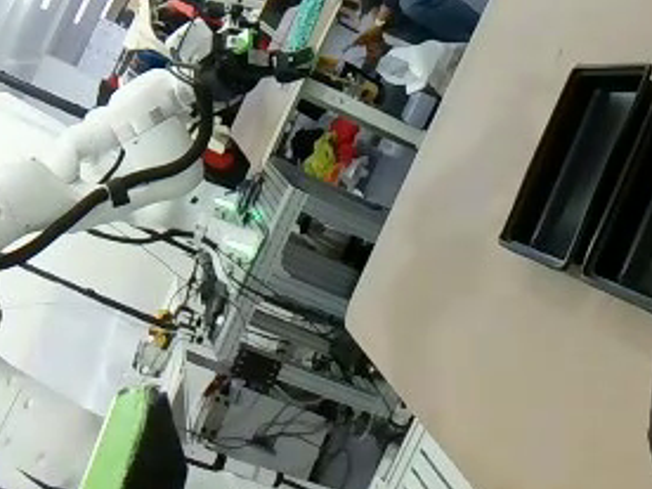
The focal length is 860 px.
Question: Depth of the spot at pixel [256, 147] from the viewer? Round it. Answer in a sentence.
Answer: The camera's distance to the spot at pixel [256, 147] comes out to 2.7 m.

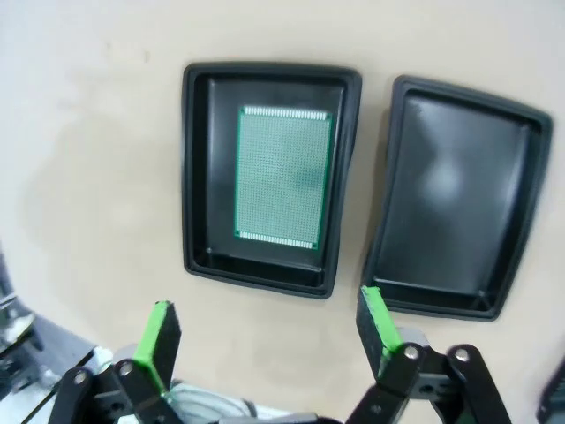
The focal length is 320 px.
Question: Depth of the spot at pixel [384, 94] from the viewer? Round it. Answer in a sentence.
Answer: The camera's distance to the spot at pixel [384, 94] comes out to 0.2 m.

